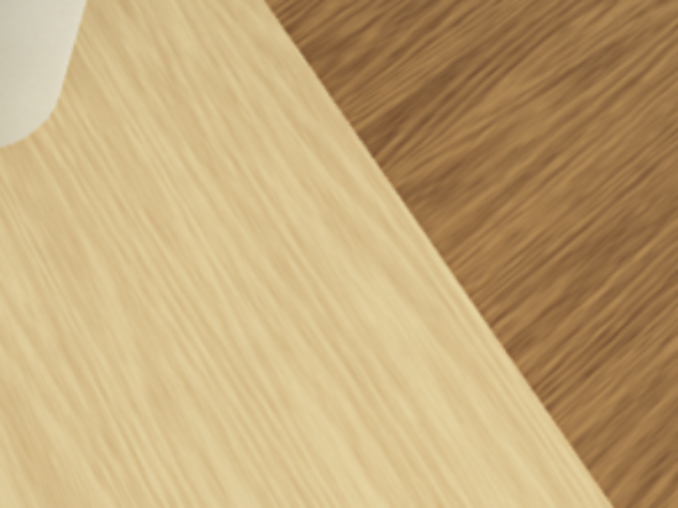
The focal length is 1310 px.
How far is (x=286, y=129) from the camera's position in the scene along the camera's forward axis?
484mm

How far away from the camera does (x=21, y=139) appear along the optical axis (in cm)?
45.9

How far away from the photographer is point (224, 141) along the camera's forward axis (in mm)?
476

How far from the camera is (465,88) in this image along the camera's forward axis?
1061mm

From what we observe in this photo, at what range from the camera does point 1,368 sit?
408mm

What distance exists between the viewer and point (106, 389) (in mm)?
413

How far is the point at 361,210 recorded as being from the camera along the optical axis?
0.471m

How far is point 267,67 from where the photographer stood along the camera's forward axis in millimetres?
498
